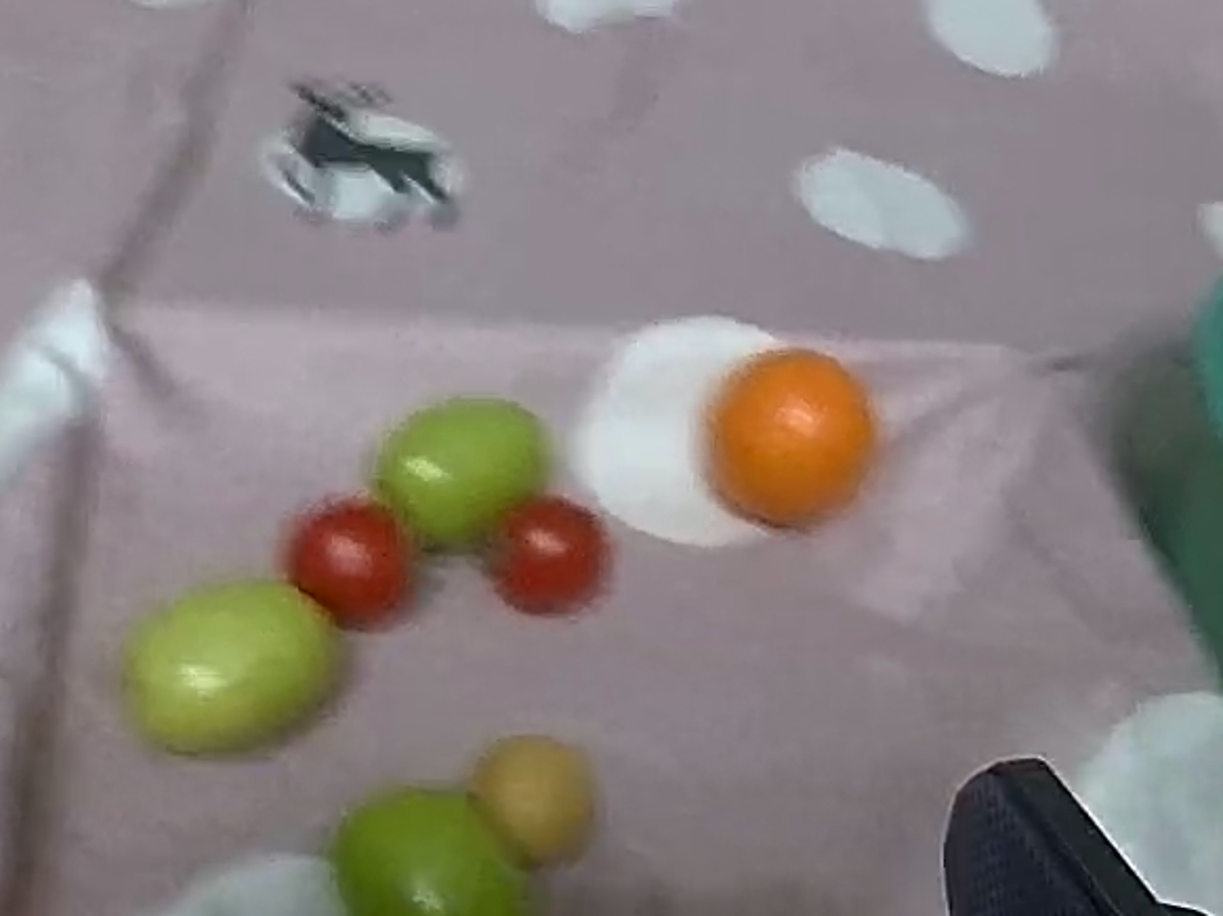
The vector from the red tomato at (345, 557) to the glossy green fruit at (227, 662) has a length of 4.4 cm.
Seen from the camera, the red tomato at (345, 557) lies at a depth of 29.4 cm.
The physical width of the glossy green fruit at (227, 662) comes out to 4.5 cm.
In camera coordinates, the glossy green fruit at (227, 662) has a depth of 26.1 cm.
